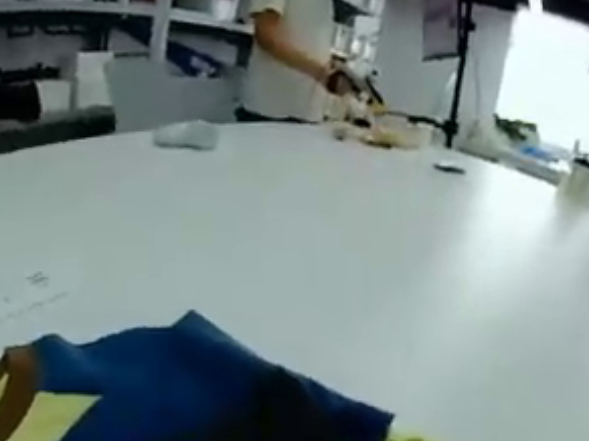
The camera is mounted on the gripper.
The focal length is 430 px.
Say how far the point at (9, 122) is from the point at (466, 209). Measure in metres. around 1.83 metres
Which object lies further away from the lens, the point at (494, 5) or the point at (286, 94)? the point at (494, 5)
how far away is the point at (494, 5) from the point at (106, 110)
Measure in metres. around 5.04 metres
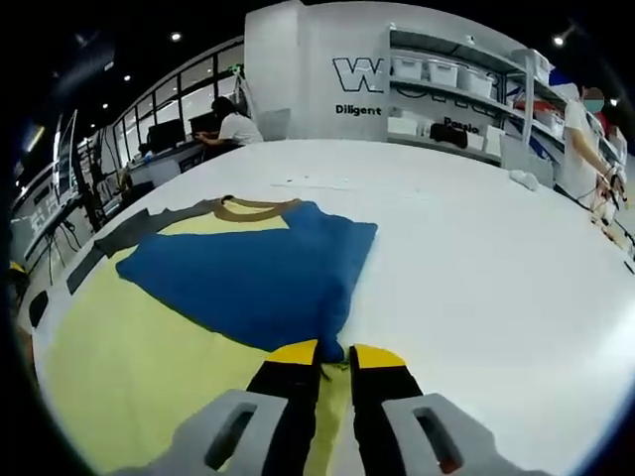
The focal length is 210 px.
Say how far the point at (351, 234) is from the point at (438, 101). Measure in metres. around 2.56 metres
Which object lies further away from the lens, the point at (351, 234) or the point at (438, 101)? the point at (438, 101)
how far away is the point at (422, 179) from the point at (153, 225)
Measure in metres. around 0.51 metres
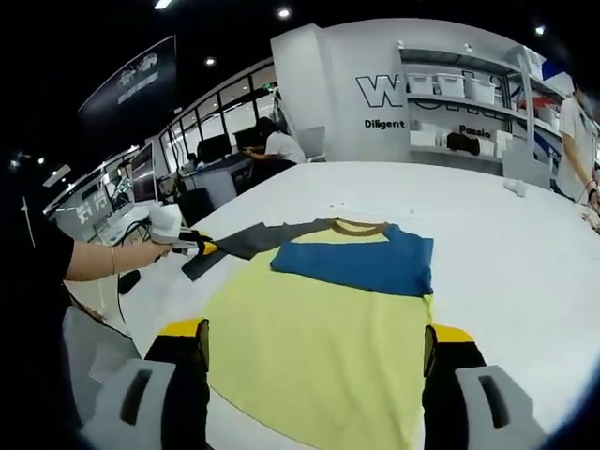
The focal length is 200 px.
Say how far the point at (288, 116) is from the point at (165, 281). Measure in metres. around 2.49 metres
Which object lies further away from the lens, the point at (165, 281) or the point at (330, 370)? the point at (165, 281)
how far away is the point at (258, 286) from the point at (337, 245)
Measure in metres. around 0.17 metres
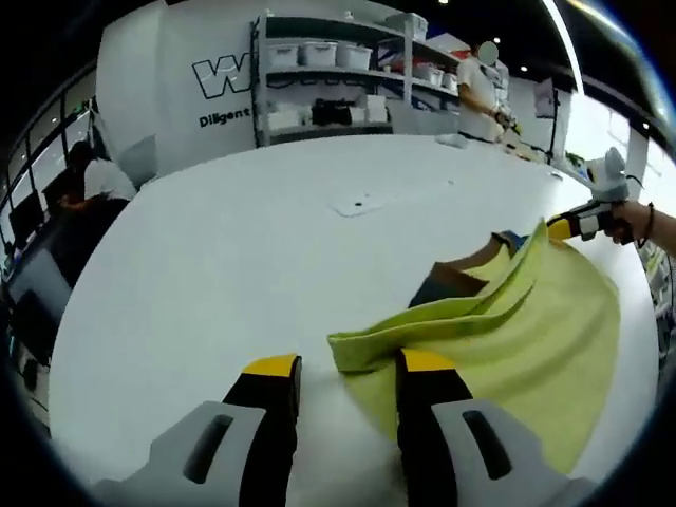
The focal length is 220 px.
Say how far the point at (232, 111) is from the point at (224, 218). Measure in metres. around 2.20 metres
Which object lies further away from the lens, the point at (361, 83) or the point at (339, 281)? the point at (361, 83)
how far away is the point at (339, 281) from the point at (521, 216)
Measure in metres. around 0.35 metres
